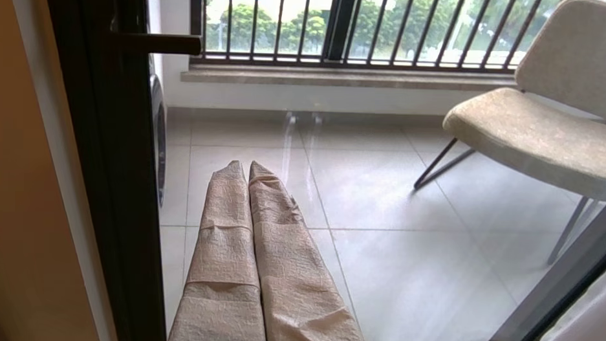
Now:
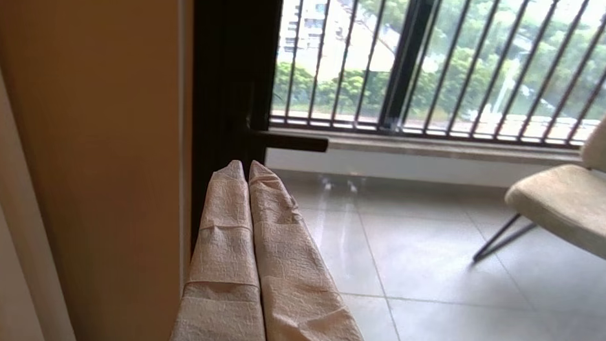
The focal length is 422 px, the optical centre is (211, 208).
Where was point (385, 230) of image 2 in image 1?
[330, 164]
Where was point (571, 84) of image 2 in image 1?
[509, 6]
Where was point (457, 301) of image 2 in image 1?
[398, 227]
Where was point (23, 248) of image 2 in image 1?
out of view
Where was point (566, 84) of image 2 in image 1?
[504, 6]
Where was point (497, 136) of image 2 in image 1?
[438, 64]
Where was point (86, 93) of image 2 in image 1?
out of view
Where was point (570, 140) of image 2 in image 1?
[508, 65]
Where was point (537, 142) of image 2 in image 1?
[477, 67]
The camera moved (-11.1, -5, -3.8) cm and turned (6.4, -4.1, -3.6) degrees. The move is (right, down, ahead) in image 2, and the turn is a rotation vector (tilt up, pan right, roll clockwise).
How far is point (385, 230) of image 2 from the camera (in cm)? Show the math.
In image 1: (330, 164)
Lens distortion: small
Corrected for the turn = (330, 164) rotated by (-6.4, 4.1, 3.6) degrees = (364, 219)
Disparity in x = 364 - 385 = -21 px
Pixels from centre = 364 - 211 = 153 px
Depth = (focal length * move right - pixels from centre * move ahead) / disparity = (422 * (-11.1) - 153 * (-3.8)) / (-21) = (-4684.2 - (-581.4)) / (-21) = -4102.8 / (-21) = 195.4 cm
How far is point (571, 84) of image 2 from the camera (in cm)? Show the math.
In image 1: (509, 6)
Lens distortion: too large to triangulate
Depth ≈ 191.8 cm
